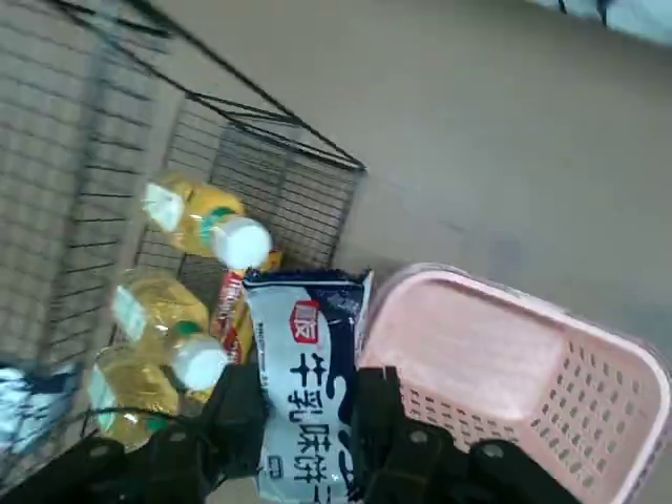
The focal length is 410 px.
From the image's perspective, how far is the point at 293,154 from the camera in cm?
56.0

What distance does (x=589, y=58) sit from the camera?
513 millimetres

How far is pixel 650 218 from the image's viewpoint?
1.705ft

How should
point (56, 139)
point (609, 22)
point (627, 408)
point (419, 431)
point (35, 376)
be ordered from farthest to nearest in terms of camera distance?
point (56, 139)
point (609, 22)
point (627, 408)
point (35, 376)
point (419, 431)

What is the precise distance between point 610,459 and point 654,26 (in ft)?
1.696

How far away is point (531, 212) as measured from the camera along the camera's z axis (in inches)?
21.01

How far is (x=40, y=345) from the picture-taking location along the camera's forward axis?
621 mm

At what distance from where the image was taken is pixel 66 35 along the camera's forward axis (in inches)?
22.68

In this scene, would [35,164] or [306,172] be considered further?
[35,164]

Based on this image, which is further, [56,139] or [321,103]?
[56,139]

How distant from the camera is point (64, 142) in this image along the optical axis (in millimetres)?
591

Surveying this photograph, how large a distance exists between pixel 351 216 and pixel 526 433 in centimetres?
36.6

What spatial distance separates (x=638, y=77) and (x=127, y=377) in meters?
0.687

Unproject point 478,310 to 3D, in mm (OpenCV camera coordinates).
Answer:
(187, 73, 547)

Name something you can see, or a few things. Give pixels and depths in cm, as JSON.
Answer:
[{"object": "packet", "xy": [310, 366], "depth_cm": 11.8}]

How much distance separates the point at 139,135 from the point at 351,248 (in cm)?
34.4

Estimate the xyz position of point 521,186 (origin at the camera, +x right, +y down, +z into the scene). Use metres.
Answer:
(0.240, -0.092, 0.533)

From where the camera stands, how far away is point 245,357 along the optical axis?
563mm
